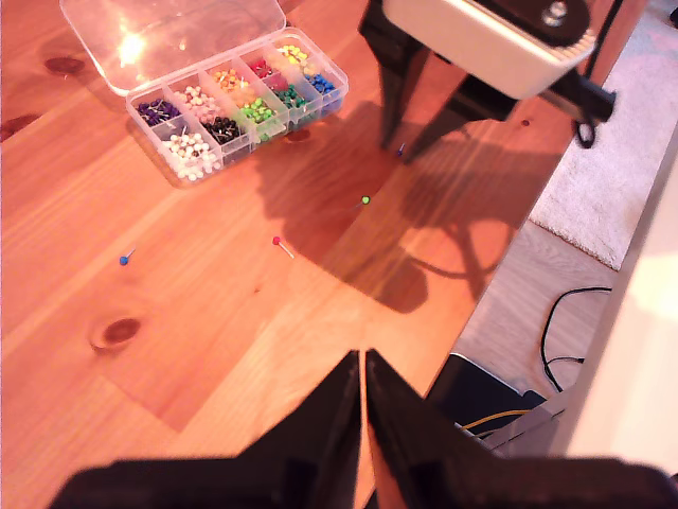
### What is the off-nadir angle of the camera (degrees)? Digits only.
29

